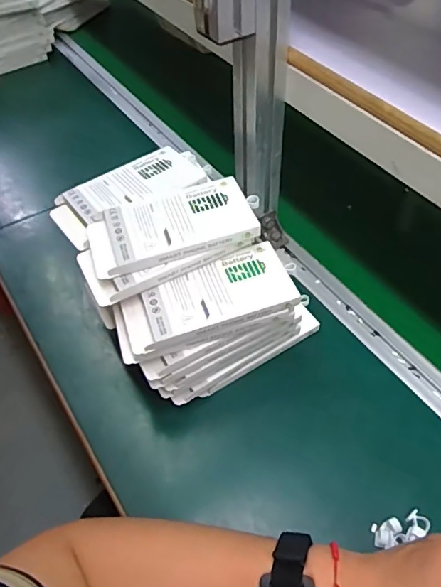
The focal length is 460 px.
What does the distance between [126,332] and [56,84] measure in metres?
0.676

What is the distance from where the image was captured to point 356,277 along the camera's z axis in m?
0.639

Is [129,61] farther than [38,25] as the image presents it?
Yes

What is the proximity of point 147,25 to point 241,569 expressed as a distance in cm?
116.2

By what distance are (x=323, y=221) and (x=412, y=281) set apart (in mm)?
151

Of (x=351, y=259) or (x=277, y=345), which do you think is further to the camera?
(x=351, y=259)

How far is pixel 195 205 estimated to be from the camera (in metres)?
0.438

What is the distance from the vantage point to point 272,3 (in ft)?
1.323

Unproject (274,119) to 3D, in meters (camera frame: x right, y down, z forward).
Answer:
(0.058, -0.186, 0.488)

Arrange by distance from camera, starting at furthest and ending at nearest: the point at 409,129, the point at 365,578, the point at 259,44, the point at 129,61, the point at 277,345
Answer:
the point at 129,61 > the point at 277,345 > the point at 259,44 > the point at 409,129 > the point at 365,578

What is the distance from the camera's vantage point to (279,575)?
297mm

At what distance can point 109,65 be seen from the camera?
91.1cm

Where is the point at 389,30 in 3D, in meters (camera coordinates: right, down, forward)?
(0.205, -0.319, 0.550)

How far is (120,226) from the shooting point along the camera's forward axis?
0.427m

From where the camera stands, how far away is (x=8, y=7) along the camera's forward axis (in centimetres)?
82.0

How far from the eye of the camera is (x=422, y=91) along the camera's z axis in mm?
543

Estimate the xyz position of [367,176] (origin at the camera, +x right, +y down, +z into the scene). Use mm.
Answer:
(202, -161, 622)

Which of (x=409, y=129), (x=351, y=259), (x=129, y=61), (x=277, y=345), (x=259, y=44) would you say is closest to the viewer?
(x=409, y=129)

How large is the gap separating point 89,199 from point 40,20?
0.599 metres

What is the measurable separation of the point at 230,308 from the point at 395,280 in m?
0.340

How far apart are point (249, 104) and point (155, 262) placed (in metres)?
0.196

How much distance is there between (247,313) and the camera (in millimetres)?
393

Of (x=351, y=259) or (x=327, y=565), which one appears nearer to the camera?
(x=327, y=565)
